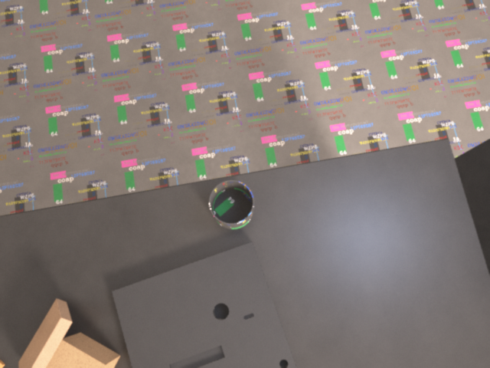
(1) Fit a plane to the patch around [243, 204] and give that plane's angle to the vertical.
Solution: About 90°.
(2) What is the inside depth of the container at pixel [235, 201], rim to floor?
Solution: About 4.8 cm.
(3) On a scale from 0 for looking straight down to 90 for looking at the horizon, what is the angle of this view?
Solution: About 13°.
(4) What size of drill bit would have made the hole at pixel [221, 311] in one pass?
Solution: About 2.1 cm.
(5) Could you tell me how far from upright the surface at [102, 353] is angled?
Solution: About 0°.
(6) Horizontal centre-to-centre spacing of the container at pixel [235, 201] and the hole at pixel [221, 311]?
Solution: About 13.7 cm.
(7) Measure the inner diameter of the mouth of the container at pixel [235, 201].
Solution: About 5.4 cm.
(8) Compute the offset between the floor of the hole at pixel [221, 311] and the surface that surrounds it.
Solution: About 1.5 cm.
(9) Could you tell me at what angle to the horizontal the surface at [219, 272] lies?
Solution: About 0°.
